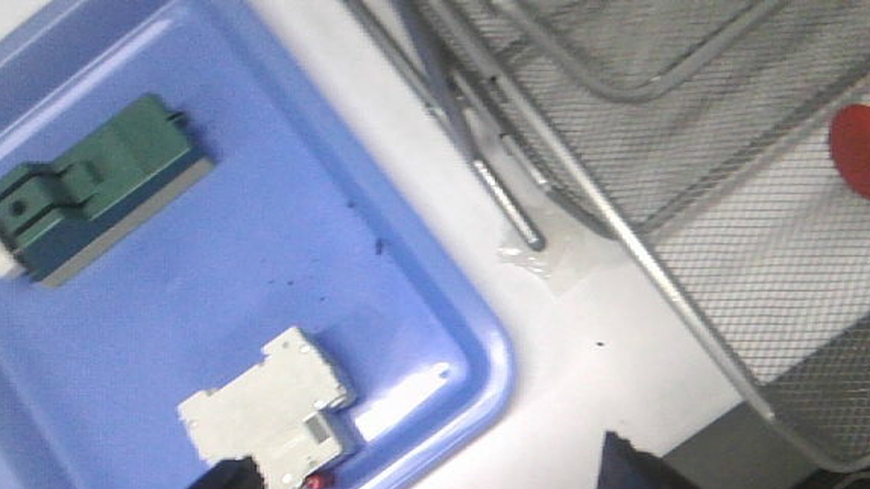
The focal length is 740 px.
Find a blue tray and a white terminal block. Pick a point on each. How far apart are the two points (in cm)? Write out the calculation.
Blue tray: pixel (67, 380), depth ≈ 41.8 cm
White terminal block: pixel (269, 416), depth ≈ 36.3 cm
Difference in the image plane ≈ 12.5 cm
Depth difference = 41.8 - 36.3 = 5.5 cm
Straight-line distance = √(difference in the image plane² + depth difference²) = √(12.5² + 5.5²) = 13.7 cm
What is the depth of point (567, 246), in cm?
39.6
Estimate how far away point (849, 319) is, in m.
0.371
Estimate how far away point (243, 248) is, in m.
0.415
